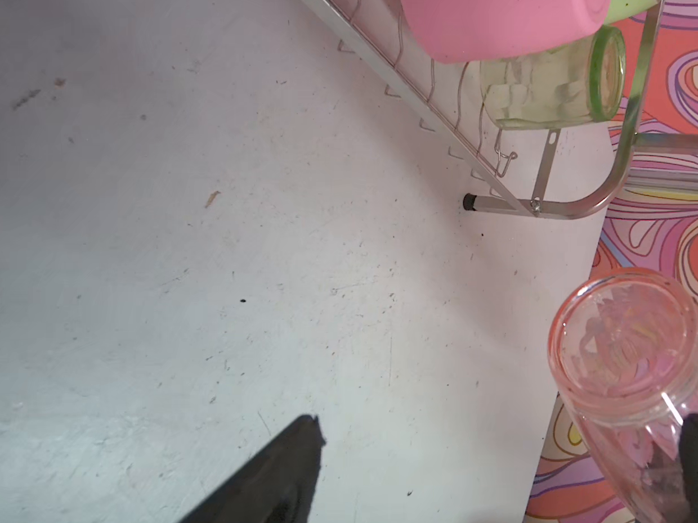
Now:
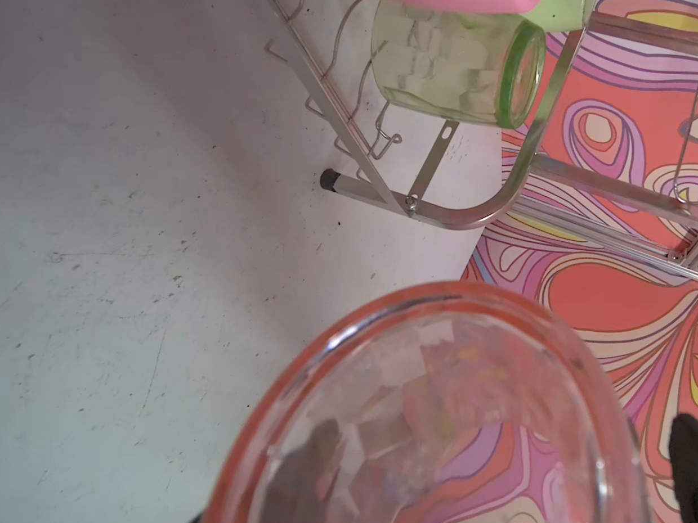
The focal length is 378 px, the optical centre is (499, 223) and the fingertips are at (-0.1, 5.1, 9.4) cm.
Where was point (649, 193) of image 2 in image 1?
out of view
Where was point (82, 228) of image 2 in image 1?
[342, 270]
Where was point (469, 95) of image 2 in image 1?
[564, 106]
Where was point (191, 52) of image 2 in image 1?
[375, 142]
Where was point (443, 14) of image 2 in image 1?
[527, 54]
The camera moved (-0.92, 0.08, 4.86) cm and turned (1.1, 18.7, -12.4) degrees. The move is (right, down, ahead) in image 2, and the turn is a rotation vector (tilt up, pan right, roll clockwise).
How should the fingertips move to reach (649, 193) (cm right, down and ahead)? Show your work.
In image 1: out of view, so can't triangulate
Depth by eye ≈ 27.6 cm
Right of the camera = (x - centre x) · depth / focal length = (649 - 499) · 27.6 / 378 = 11.0 cm
Down from the camera = (y - centre y) · depth / focal length = (193 - 223) · 27.6 / 378 = -2.2 cm
Offset = (right, down, depth) - fingertips = (11.0, -2.2, 27.6) - (-0.1, 5.1, 9.4) = (11.1, -7.3, 18.2) cm
Would the fingertips close on that exact spot? no
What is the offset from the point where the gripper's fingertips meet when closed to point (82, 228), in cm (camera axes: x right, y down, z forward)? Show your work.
In image 1: (342, 270)
Lens distortion: small
Without the rotation = (342, 270) rotated by (-1.1, -18.7, 12.4) degrees = (158, 231)
Shift in x = 158 - 82 = 76 px
Pixels from centre = 158 - 499 = -341 px
Depth = (focal length · move right - pixels from centre · move ahead) / shift = (378 · (-0.92) - (-341) · 4.86) / 76 = (-347.76 - (-1657.26)) / 76 = 1309.5 / 76 = 17.2 cm
Right of the camera = (x - centre x) · depth / focal length = (82 - 499) · 17.2 / 378 = -19.0 cm
Down from the camera = (y - centre y) · depth / focal length = (228 - 223) · 17.2 / 378 = 0.2 cm
Offset = (right, down, depth) - fingertips = (-19.0, 0.2, 17.2) - (-0.1, 5.1, 9.4) = (-18.9, -4.9, 7.8) cm
Would the fingertips close on that exact spot? no
